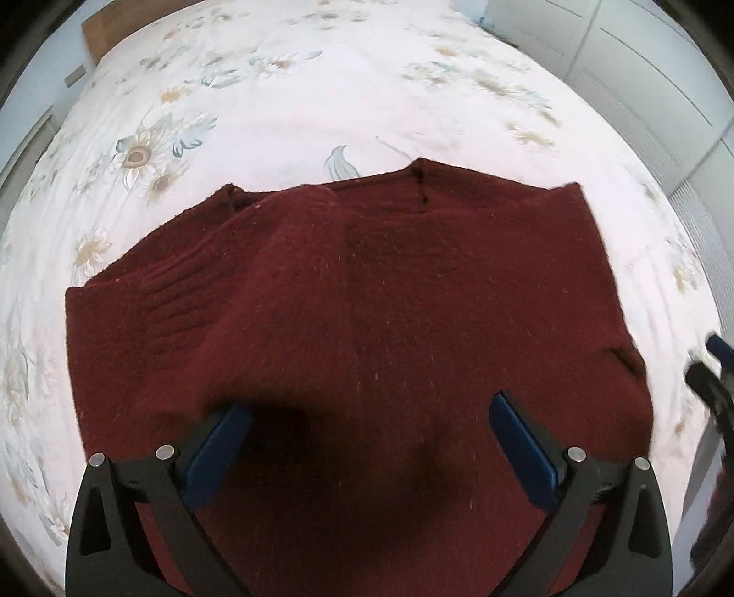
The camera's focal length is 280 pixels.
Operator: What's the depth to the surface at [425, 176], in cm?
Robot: 19.8 cm
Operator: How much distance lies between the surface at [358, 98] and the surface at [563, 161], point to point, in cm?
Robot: 25.9 cm
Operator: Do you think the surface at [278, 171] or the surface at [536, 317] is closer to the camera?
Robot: the surface at [536, 317]
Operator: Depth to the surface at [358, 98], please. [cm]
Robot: 25.9 cm
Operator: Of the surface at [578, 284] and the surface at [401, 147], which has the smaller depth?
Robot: the surface at [578, 284]
